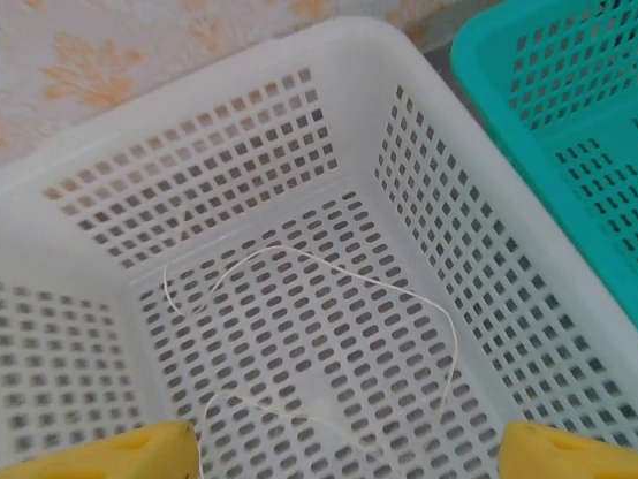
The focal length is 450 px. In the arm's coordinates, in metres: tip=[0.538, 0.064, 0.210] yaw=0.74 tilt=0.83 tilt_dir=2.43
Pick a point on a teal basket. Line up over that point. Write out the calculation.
Teal basket: at (589, 91)
Going straight down, the gripper lands at: (388, 445)
Error right in the picture ≈ 0.146 m
Error up in the picture ≈ 0.225 m
Picture right, in the arm's axes = (cos(yaw), sin(yaw)) = (cos(0.74), sin(0.74)) = (0.738, 0.674)
Picture up, in the arm's axes = (-sin(yaw), cos(yaw)) = (-0.674, 0.738)
Move = error right * picture right + error up * picture up = 0.146 * (0.738, 0.674) + 0.225 * (-0.674, 0.738) = (-0.044, 0.264) m
Goal = tip + move = (0.538, 0.064) + (-0.044, 0.264) = (0.494, 0.328) m
Distance to move = sqrt((-0.044)^2 + 0.264^2) = 0.268 m
Lined up before moving (within 0.02 m)? 0.268 >= 0.02, so no
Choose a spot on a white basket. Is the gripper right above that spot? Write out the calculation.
White basket: at (323, 141)
Going straight down, the gripper lands at: (388, 445)
Error right in the picture ≈ -0.035 m
Error up in the picture ≈ 0.186 m
Picture right, in the arm's axes = (cos(yaw), sin(yaw)) = (cos(0.74), sin(0.74)) = (0.738, 0.674)
Picture up, in the arm's axes = (-sin(yaw), cos(yaw)) = (-0.674, 0.738)
Move = error right * picture right + error up * picture up = -0.035 * (0.738, 0.674) + 0.186 * (-0.674, 0.738) = (-0.151, 0.114) m
Goal = tip + move = (0.538, 0.064) + (-0.151, 0.114) = (0.387, 0.178) m
Distance to move = sqrt((-0.151)^2 + 0.114^2) = 0.189 m
Lined up (within 0.02 m)? 0.189 >= 0.02, so no
